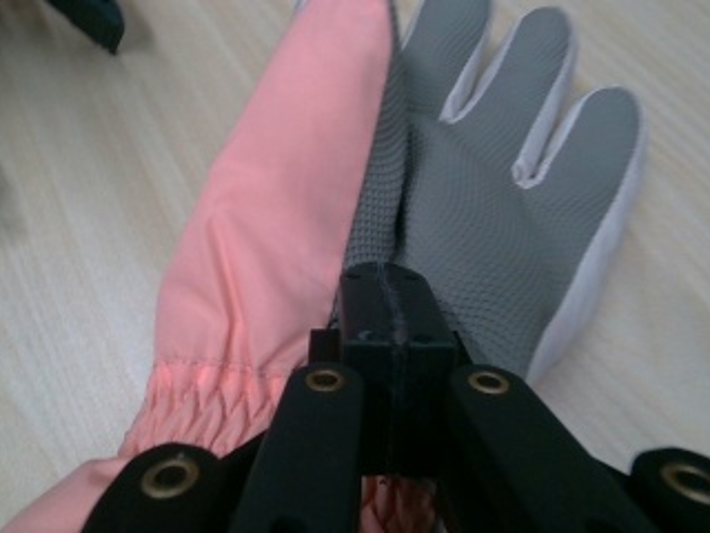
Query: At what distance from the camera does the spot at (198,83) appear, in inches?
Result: About 7.1 inches
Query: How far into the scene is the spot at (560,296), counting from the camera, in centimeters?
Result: About 11.9 centimeters
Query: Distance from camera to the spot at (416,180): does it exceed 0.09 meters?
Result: Yes
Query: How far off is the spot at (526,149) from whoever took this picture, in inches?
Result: About 6.2 inches
